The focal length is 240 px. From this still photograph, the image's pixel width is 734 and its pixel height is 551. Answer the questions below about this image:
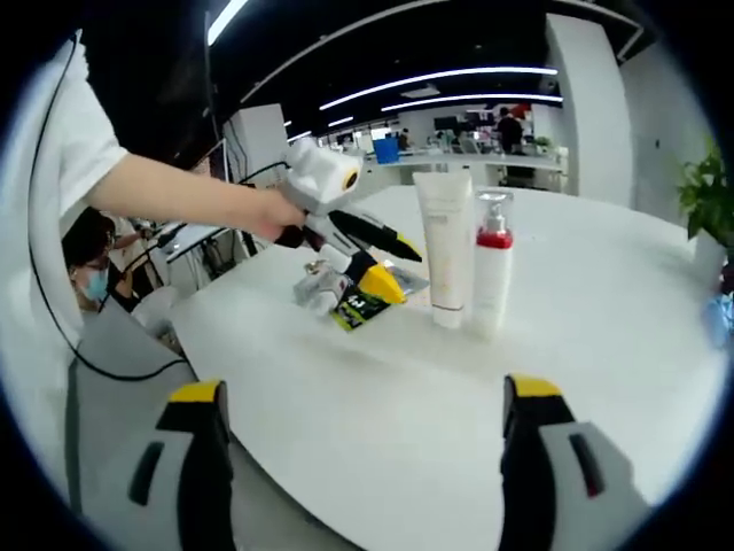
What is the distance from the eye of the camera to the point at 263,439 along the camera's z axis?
0.620 feet

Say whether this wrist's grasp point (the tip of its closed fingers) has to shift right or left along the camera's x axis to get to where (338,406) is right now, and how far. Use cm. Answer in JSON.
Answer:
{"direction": "left", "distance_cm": 3.8}

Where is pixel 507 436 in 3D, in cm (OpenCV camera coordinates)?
(5.3, 6.1, 6.2)

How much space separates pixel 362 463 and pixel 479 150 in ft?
12.136

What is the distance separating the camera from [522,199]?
0.720 metres

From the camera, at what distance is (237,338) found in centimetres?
34.8

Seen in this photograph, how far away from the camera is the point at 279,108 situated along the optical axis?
397.3 cm

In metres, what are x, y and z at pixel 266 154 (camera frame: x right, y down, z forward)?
(-1.932, -2.344, 4.022)

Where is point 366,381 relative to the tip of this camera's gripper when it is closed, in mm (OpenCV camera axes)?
(-10, 62, 116)

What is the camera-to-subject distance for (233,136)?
375.2 cm

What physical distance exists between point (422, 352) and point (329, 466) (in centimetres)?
16.2

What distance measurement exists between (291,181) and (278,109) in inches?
209.77

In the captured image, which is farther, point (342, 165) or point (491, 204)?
point (342, 165)

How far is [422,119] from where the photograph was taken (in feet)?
15.980

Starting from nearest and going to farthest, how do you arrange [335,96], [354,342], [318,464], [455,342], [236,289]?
[318,464] → [455,342] → [354,342] → [236,289] → [335,96]

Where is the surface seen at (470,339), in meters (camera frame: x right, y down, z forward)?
(0.128, 0.079, 0.263)

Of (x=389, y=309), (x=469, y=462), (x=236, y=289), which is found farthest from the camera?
(x=236, y=289)

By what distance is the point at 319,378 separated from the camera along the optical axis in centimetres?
25.8

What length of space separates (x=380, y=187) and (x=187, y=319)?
2659 millimetres

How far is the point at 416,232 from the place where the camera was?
58.6 centimetres

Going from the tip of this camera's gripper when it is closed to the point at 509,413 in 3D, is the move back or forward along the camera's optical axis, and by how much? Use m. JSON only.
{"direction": "back", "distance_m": 0.058}

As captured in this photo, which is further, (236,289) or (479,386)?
(236,289)

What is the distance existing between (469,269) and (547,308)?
0.155m

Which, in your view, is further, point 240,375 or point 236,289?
point 236,289

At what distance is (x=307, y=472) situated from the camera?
15.5 cm

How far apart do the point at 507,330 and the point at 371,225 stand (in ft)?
0.715

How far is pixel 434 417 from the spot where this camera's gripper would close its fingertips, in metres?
0.113
